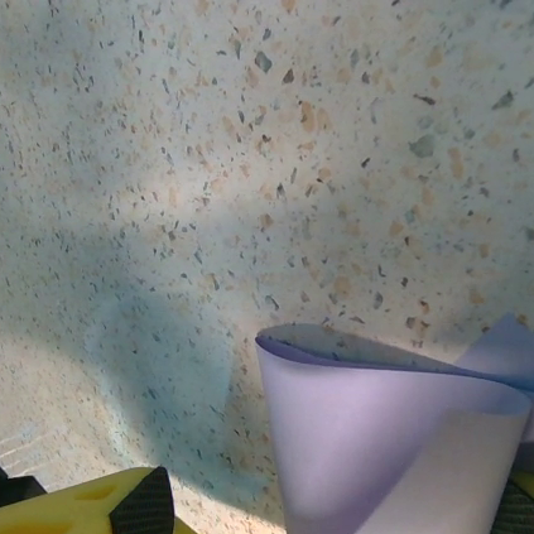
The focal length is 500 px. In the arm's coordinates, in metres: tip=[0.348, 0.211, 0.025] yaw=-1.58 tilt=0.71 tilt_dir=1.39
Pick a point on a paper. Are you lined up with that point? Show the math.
Paper: at (395, 455)
Spot straight below the gripper: (382, 448)
Offset right in the image ≈ 0.003 m
Offset up in the image ≈ -0.001 m
Image right, in the arm's axes = (cos(yaw), sin(yaw)) = (cos(-1.58), sin(-1.58)) = (-0.009, -1.000)
Image up, in the arm's axes = (-sin(yaw), cos(yaw)) = (1.000, -0.009)
Move = offset right × image right + offset up × image up = 0.003 × (-0.009, -1.000) + (-0.001) × (1.000, -0.009) = (-0.001, -0.003) m
New position = tip + move = (0.348, 0.211) + (-0.001, -0.003) = (0.347, 0.208) m
Length of the move = √((-0.001)² + (-0.003)²) = 0.003 m
Lined up (within 0.02 m)? 0.003 < 0.02, so yes
